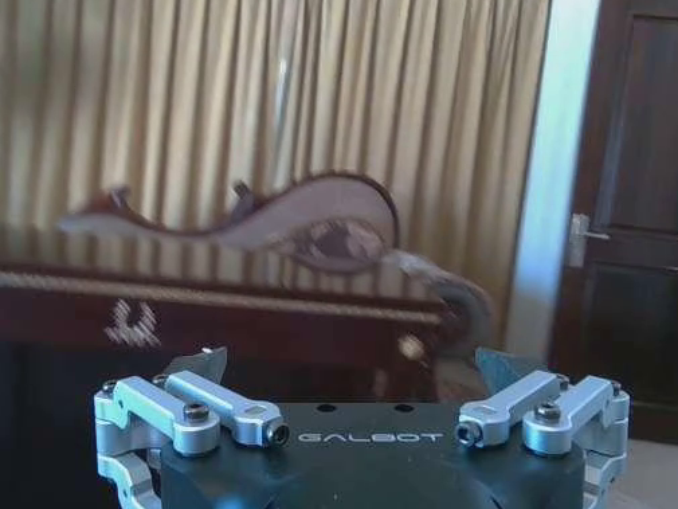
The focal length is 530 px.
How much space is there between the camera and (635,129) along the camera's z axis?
2.287 m

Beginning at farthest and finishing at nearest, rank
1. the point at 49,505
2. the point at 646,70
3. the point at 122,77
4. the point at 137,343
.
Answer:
the point at 122,77 → the point at 646,70 → the point at 49,505 → the point at 137,343

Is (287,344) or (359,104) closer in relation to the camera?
(287,344)

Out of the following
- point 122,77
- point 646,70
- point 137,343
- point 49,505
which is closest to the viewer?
point 137,343

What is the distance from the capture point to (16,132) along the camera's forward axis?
2.848 meters

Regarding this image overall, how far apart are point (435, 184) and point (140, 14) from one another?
197.1cm

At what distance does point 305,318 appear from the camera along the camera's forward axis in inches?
39.37

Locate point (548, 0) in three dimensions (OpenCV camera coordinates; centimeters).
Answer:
(126.1, -153.2, 312.1)

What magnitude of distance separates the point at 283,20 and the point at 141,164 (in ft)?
3.810

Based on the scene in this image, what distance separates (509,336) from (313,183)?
1.368 meters

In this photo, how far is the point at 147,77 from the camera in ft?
9.532

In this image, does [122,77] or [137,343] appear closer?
[137,343]

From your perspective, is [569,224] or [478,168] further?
[478,168]

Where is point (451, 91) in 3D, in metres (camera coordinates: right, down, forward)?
(0.683, -0.988, 3.164)

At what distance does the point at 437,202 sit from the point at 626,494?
183.8 centimetres

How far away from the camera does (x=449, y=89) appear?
10.364ft

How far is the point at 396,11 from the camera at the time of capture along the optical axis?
3052 millimetres

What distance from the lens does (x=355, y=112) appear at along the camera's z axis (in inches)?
122.25

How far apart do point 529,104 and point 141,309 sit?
2.921 metres

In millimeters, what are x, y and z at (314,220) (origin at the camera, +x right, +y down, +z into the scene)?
(-109, -153, 2362)

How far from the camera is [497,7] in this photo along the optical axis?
3.125m

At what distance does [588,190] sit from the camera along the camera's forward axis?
233.6cm

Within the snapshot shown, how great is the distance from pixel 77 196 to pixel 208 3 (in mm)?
1329
